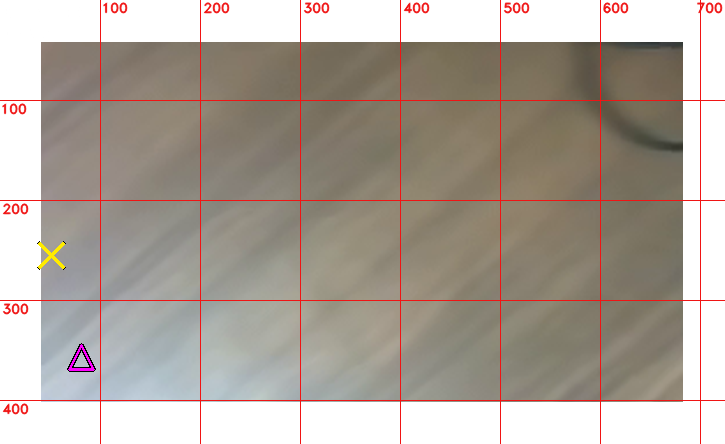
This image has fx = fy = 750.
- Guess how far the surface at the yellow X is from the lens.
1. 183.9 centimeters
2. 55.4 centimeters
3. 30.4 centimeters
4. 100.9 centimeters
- 2. 55.4 centimeters
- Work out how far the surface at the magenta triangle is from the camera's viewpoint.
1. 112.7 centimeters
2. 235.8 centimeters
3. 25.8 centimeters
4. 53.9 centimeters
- 4. 53.9 centimeters
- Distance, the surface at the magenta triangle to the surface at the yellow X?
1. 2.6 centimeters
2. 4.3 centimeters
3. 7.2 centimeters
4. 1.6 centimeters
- 3. 7.2 centimeters
